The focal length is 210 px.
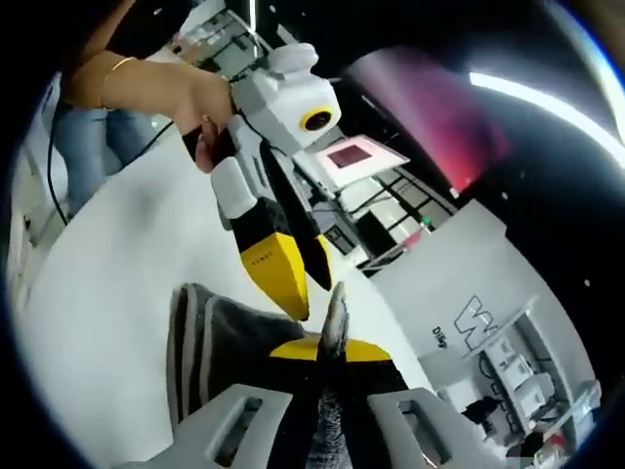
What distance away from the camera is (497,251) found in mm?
2100

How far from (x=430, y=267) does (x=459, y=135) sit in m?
2.383

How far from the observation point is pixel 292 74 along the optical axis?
0.366 ft

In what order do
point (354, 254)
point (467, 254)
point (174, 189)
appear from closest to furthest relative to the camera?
point (174, 189) < point (354, 254) < point (467, 254)

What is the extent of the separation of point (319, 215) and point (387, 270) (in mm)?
1231

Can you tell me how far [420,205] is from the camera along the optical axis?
3.764m

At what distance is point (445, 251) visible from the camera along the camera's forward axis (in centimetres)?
249.9

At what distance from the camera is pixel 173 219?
0.592 ft

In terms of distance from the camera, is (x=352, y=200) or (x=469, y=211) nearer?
(x=469, y=211)

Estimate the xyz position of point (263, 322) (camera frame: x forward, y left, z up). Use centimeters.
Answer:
(19.3, 6.3, -8.0)

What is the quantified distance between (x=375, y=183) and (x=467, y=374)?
14.256 feet

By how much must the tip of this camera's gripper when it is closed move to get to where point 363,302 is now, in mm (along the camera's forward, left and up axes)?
(540, -119, -139)

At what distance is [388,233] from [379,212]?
0.856 m

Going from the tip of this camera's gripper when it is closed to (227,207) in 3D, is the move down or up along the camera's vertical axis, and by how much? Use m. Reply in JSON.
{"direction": "up", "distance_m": 0.076}

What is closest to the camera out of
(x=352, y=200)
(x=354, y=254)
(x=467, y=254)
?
(x=354, y=254)

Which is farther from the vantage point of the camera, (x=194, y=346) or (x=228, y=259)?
(x=228, y=259)

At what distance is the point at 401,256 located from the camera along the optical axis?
278.4 cm

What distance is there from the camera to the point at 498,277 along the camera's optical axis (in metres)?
1.985

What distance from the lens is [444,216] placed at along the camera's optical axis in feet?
11.000

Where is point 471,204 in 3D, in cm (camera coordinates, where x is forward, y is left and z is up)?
(250.1, -219.1, 59.5)

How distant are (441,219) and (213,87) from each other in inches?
156.18

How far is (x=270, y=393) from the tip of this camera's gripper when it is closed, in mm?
81

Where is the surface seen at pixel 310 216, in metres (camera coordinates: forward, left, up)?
(0.167, 0.012, 0.023)

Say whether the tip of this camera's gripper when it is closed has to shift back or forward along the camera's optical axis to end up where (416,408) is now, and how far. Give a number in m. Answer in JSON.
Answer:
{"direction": "back", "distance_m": 0.082}

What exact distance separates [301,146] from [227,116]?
0.068m

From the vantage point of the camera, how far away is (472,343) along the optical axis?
6.057 ft
